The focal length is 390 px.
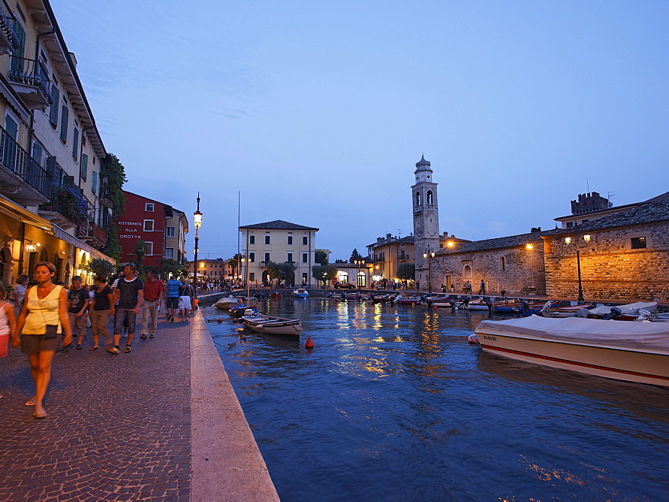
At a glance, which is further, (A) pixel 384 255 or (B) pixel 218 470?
(A) pixel 384 255

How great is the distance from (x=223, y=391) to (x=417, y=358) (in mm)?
8582

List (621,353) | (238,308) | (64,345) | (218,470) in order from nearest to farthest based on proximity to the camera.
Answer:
(218,470)
(64,345)
(621,353)
(238,308)

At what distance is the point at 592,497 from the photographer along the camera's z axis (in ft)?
16.1

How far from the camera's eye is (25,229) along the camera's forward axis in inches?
523

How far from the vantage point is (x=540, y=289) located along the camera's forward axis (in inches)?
1556

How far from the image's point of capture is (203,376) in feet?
21.1

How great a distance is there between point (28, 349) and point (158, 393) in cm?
170

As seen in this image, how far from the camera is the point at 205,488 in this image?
3.02m

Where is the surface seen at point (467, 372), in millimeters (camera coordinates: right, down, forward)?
(3726, 3413, 11259)

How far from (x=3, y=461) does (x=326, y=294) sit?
192ft

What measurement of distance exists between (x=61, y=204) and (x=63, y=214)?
414 mm

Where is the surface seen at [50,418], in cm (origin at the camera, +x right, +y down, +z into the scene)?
(-321, 190, 435)

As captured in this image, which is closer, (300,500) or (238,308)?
(300,500)

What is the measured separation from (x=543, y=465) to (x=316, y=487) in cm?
330

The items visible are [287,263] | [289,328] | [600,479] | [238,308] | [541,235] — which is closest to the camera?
[600,479]

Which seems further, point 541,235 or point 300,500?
point 541,235

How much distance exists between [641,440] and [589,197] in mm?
58366

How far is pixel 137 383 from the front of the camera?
19.7 feet

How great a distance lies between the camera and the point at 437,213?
6007 centimetres

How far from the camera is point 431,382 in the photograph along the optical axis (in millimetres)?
9926

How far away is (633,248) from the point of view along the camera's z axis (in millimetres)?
29017

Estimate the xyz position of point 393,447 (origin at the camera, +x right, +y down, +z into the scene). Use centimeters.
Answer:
(88, 295, 597)
